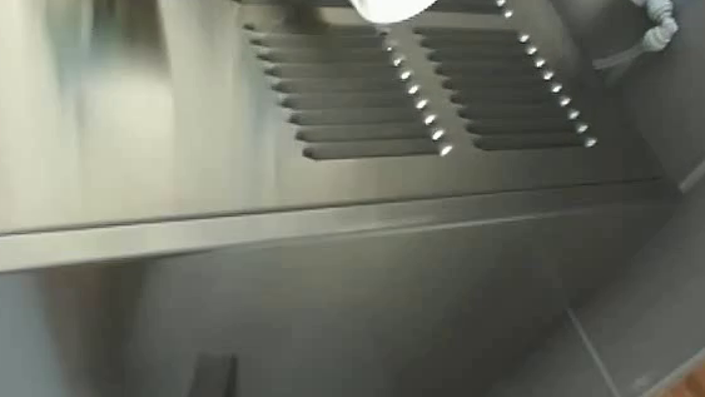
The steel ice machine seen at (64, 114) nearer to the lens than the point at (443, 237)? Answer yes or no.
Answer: yes
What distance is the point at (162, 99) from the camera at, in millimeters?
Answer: 456 mm
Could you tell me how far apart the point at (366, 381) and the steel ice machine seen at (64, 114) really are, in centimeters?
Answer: 31 cm
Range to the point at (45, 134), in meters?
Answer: 0.41 m
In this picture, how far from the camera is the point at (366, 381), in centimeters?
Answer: 64 cm
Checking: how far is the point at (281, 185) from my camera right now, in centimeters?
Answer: 45 cm
